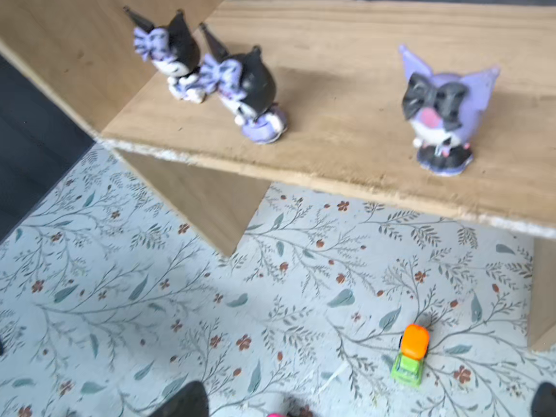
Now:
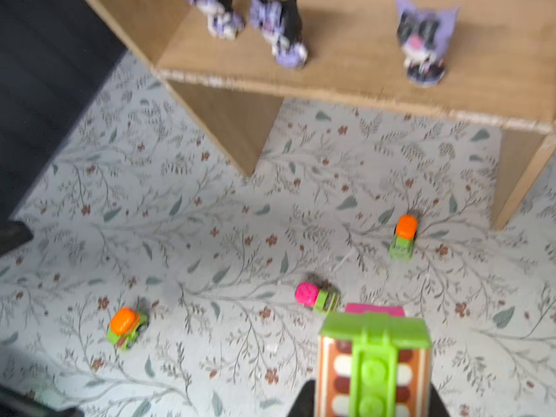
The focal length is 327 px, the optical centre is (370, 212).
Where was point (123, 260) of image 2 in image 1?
[63, 355]
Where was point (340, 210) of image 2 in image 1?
[332, 308]
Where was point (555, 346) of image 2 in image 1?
out of view
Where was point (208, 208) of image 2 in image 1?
[175, 294]
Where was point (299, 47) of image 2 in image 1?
[272, 117]
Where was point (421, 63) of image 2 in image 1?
[438, 144]
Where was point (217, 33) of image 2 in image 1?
[180, 96]
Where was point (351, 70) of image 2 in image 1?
[341, 148]
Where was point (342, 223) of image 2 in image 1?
[334, 324]
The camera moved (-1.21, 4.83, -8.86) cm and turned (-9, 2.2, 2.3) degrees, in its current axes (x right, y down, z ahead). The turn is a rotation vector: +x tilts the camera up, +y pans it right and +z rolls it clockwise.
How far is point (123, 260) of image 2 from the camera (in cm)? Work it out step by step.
Match in image 1: (63, 355)
Lens distortion: small, but non-square pixels can throw off triangulation
Depth by eye ≈ 49.3 cm
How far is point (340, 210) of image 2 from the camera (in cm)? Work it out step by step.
Match in image 1: (332, 308)
Lens distortion: small, but non-square pixels can throw off triangulation
Depth by eye ≈ 48.3 cm
